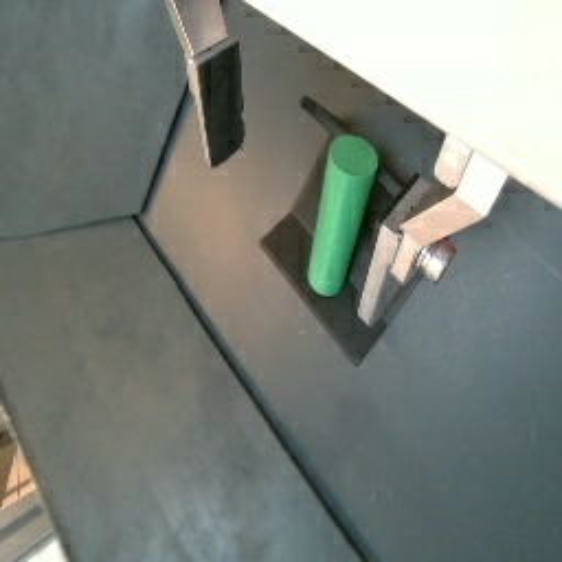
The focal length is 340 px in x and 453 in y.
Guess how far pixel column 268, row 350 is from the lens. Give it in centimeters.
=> 36.6 cm
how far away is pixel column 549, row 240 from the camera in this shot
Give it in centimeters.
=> 23.7 cm
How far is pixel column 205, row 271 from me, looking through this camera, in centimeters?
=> 40.1 cm
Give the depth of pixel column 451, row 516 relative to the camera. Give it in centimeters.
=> 28.7 cm
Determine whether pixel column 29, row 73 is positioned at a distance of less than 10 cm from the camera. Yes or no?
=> no
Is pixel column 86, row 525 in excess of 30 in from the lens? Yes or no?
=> no
